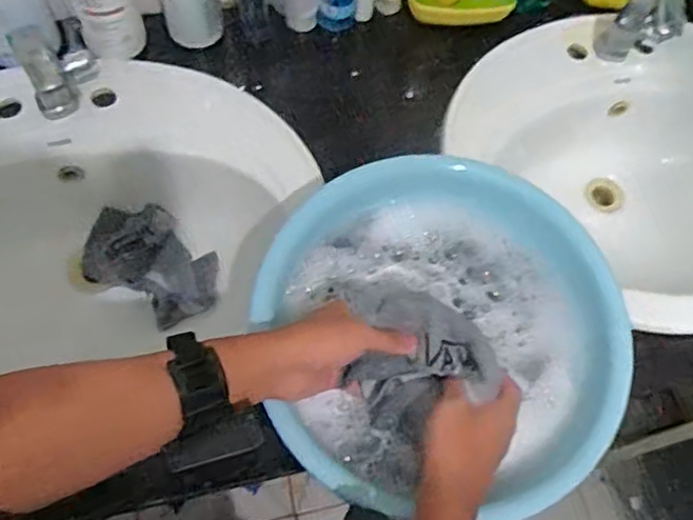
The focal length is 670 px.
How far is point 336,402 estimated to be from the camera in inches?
23.83

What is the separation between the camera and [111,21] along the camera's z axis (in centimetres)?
76.2

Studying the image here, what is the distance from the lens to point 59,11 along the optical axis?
73.9 centimetres

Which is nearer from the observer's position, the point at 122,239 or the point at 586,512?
the point at 122,239

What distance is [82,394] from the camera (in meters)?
0.454

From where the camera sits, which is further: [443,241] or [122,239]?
[122,239]

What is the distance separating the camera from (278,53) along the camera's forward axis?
2.894 ft

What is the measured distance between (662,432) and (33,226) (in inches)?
42.71

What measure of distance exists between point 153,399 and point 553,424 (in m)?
0.349

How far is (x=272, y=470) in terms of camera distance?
2.081 ft

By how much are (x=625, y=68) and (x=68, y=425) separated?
783 mm

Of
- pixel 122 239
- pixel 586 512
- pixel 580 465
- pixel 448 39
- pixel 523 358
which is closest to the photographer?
pixel 580 465

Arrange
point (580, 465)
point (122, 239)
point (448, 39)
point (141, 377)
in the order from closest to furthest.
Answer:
1. point (141, 377)
2. point (580, 465)
3. point (122, 239)
4. point (448, 39)

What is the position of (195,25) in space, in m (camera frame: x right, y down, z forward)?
(-0.185, -0.289, 0.817)

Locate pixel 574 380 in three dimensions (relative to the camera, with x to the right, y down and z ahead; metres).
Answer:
(0.214, 0.112, 0.621)

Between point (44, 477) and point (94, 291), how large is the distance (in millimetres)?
419

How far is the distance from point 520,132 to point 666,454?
29.57 inches

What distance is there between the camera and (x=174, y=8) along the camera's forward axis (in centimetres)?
79.1

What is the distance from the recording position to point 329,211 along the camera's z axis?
644 millimetres

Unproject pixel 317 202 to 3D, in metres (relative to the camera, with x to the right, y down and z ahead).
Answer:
(-0.027, -0.056, 0.640)

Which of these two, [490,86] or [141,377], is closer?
[141,377]

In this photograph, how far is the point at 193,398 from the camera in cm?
50.5

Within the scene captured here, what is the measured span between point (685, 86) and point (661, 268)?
255 millimetres
